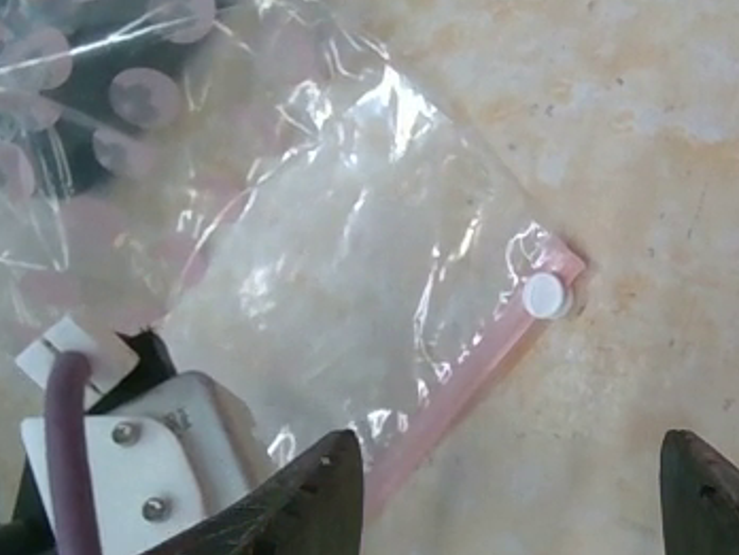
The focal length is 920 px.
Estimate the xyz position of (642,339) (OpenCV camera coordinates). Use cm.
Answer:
(8.9, 2.0, 28.9)

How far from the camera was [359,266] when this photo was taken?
1.246ft

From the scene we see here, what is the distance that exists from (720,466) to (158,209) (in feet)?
1.301

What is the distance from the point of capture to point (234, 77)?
1.482ft

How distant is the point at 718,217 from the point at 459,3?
0.143 m

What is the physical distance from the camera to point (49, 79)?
45.8 cm

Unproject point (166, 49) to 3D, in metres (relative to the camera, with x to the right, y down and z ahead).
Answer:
(-0.093, -0.107, 0.462)

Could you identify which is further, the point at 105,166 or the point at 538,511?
the point at 105,166

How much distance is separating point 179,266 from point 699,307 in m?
0.267

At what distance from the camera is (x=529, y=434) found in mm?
313

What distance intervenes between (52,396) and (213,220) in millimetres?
241

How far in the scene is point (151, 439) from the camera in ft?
0.707

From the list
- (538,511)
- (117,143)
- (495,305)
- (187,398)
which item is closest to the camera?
(187,398)

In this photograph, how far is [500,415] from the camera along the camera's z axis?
0.323 metres

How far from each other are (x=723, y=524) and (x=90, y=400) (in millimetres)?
162

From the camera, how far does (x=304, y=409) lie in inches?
15.41

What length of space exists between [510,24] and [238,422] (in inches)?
7.55

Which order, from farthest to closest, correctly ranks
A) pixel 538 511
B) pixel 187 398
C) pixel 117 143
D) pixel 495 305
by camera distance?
1. pixel 117 143
2. pixel 495 305
3. pixel 538 511
4. pixel 187 398

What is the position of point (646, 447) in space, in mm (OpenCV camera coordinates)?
(89, 54, 283)

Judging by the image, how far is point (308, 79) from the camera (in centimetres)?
41.6

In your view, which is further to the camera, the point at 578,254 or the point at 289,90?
the point at 289,90

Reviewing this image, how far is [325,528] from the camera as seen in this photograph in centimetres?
12.0

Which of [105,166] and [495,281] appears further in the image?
[105,166]
